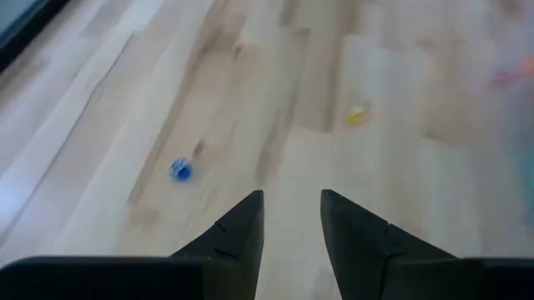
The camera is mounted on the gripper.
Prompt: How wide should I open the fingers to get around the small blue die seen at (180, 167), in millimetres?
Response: Around 21 millimetres

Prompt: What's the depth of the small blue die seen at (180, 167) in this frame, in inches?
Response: Around 10.0 inches

